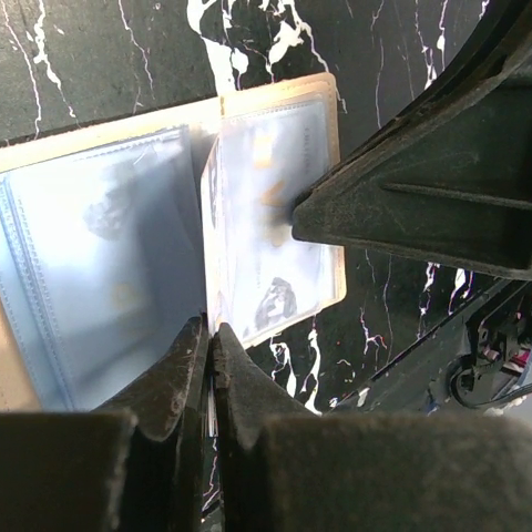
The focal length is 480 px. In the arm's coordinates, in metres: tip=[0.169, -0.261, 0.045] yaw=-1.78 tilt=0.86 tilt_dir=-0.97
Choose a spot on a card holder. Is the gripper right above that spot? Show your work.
Card holder: at (95, 207)
Going straight down, the gripper lands at: (160, 302)
Error right in the picture ≈ -0.021 m
Error up in the picture ≈ 0.035 m
Picture right, in the arm's axes = (cos(yaw), sin(yaw)) = (cos(-1.78), sin(-1.78)) = (-0.208, -0.978)
Picture up, in the arm's axes = (-sin(yaw), cos(yaw)) = (0.978, -0.208)
Move = error right × picture right + error up × picture up = -0.021 × (-0.208, -0.978) + 0.035 × (0.978, -0.208) = (0.039, 0.013) m
Goal = tip + move = (0.169, -0.261) + (0.039, 0.013) = (0.208, -0.248) m
Length of the move = √(0.039² + 0.013²) = 0.041 m
Lined up (within 0.02 m)? 0.041 ≥ 0.02, so no
